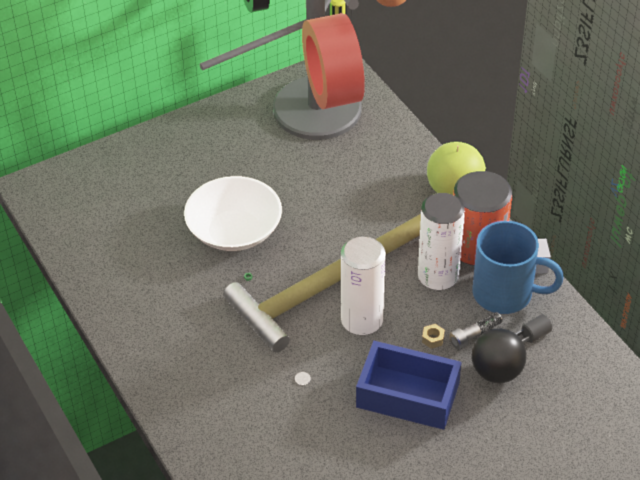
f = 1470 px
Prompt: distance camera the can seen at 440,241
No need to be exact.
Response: 1.8 meters

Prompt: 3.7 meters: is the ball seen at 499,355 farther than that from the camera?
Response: no

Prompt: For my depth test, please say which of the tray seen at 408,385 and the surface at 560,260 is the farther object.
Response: the surface at 560,260

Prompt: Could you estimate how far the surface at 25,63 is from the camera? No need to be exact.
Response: 2.1 meters

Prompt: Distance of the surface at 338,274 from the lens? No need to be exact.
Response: 1.9 meters

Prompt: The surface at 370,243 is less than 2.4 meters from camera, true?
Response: yes

